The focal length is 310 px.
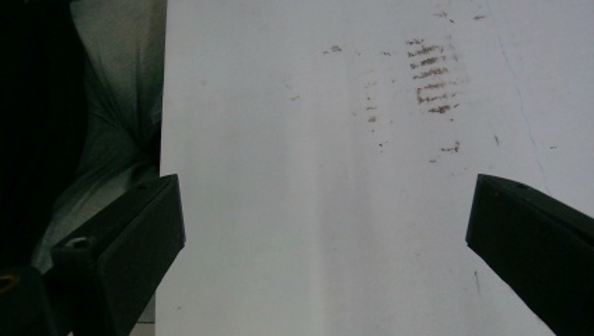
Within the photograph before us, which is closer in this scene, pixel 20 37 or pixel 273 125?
pixel 273 125

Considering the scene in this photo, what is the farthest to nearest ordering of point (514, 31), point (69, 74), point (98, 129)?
point (98, 129), point (69, 74), point (514, 31)

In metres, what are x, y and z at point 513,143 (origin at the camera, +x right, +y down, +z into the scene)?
(0.166, -0.019, 0.230)

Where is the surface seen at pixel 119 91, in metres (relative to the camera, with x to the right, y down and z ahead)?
(-0.256, -0.112, 0.440)

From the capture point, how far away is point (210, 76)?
278 mm

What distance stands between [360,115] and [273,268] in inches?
5.50

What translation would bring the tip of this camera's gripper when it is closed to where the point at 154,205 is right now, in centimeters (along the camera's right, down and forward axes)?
(-4.5, 0.1, -3.5)

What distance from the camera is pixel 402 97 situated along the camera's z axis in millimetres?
250

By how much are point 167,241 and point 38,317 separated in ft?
0.118

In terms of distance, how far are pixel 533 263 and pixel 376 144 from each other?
176 mm

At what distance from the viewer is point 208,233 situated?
0.242 meters

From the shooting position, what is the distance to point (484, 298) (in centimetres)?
20.7

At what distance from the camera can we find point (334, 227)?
23.1 cm

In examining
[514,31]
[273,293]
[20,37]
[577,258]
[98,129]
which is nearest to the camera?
[577,258]

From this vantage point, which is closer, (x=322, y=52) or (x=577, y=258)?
(x=577, y=258)

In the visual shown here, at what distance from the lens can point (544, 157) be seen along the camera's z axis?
8.87 inches

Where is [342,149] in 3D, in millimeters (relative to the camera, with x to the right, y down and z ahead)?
(38, -16, 246)

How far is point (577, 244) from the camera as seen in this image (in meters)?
0.062

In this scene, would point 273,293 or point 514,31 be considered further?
point 514,31

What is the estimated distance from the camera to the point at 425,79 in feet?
0.827

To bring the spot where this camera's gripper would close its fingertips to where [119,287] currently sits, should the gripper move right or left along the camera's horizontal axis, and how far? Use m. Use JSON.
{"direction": "left", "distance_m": 0.045}

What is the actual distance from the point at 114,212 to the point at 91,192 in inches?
15.13

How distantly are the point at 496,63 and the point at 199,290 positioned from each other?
299mm

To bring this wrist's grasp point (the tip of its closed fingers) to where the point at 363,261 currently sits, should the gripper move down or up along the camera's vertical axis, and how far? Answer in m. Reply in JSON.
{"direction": "down", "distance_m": 0.060}

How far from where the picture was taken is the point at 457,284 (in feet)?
0.692

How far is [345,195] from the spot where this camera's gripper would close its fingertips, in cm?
12.8

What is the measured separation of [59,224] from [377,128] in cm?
37.7
